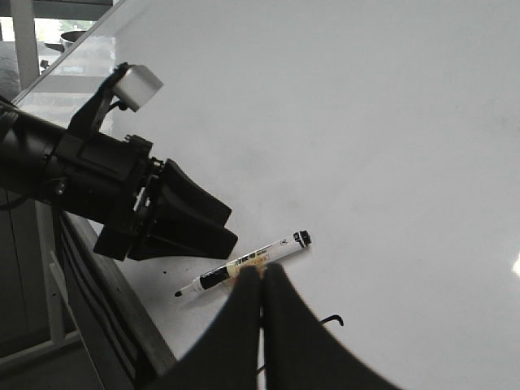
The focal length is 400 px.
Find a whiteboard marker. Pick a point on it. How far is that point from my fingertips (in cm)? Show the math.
Where the fingertips would meet: at (265, 294), depth ≈ 11.7 cm
Whiteboard marker: at (298, 241), depth ≈ 36.4 cm
Ahead = object depth − fingertip depth = 36.4 − 11.7 = 24.7 cm
Right of the fingertips ≈ 3.2 cm
Down from the fingertips ≈ 1.9 cm
Distance = √(ahead² + right² + down²) = √(24.7² + 3.2² + 1.9²) = 25.0 cm
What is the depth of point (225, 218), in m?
0.320
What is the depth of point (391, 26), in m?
0.455
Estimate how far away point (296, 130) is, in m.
0.442
